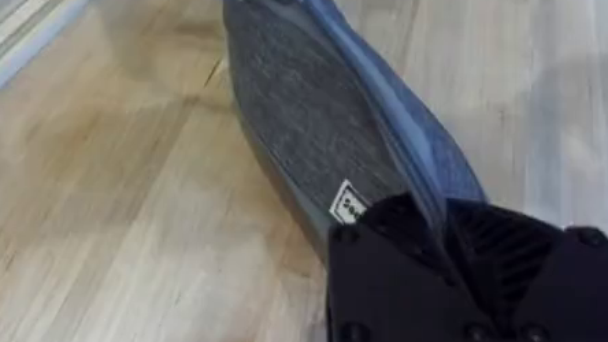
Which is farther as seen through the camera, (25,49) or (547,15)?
(547,15)

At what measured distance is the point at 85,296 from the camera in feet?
0.918

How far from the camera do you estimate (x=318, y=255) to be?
0.287m

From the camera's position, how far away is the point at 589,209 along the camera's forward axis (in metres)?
0.307

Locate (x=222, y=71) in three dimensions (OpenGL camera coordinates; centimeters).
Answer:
(-5.9, 7.2, -36.4)

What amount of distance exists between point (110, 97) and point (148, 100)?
0.027 metres

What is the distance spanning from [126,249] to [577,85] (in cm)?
32.8

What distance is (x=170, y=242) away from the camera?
296mm

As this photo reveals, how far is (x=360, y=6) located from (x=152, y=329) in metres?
0.284

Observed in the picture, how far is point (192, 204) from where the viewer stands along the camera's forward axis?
0.309 m

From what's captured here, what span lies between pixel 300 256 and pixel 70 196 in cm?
14.7

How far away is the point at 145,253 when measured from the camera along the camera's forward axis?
292mm

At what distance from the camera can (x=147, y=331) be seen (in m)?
0.270

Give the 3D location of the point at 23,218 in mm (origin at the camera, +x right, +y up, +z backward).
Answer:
(-168, -28, -305)

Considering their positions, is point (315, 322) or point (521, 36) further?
point (521, 36)

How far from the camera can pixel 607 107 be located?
13.72 inches

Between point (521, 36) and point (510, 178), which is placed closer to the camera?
point (510, 178)

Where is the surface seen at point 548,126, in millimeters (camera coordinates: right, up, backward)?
(169, 31, -340)

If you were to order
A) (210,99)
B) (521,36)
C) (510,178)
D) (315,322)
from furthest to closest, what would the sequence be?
(521,36) → (210,99) → (510,178) → (315,322)

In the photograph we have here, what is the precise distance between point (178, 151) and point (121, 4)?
0.154 meters

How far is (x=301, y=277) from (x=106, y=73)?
0.209m

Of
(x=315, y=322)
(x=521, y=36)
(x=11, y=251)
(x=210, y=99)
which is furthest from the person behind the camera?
(x=521, y=36)

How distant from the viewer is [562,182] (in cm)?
31.7
